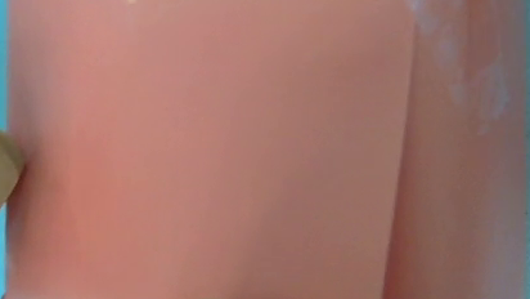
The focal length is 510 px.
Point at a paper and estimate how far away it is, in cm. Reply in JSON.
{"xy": [200, 72], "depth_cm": 12.1}
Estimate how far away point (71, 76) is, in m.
0.15
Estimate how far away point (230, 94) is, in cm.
11.5
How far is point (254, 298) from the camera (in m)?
0.11
